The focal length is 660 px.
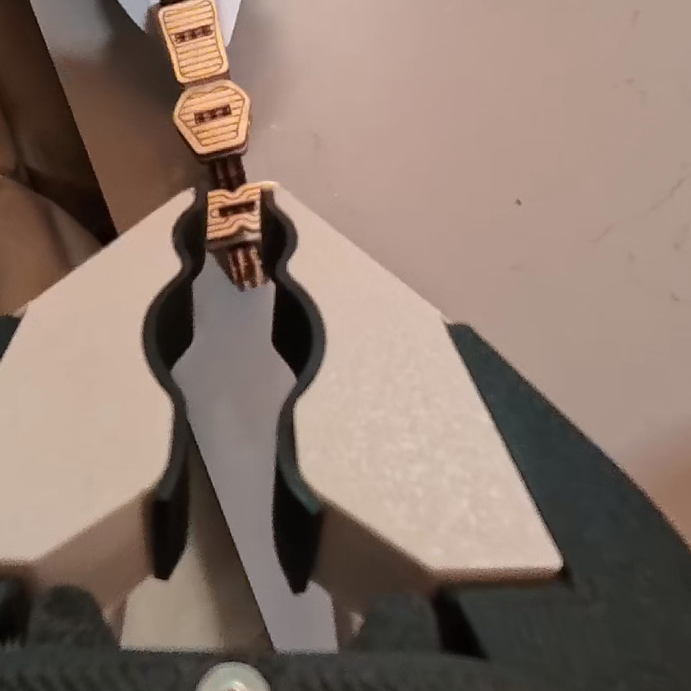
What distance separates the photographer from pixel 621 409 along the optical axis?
19.7cm

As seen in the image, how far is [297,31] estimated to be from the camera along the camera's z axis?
0.199 metres

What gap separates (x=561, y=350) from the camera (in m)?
0.197

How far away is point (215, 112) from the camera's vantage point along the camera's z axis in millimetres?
154

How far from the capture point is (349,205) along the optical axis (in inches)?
7.68
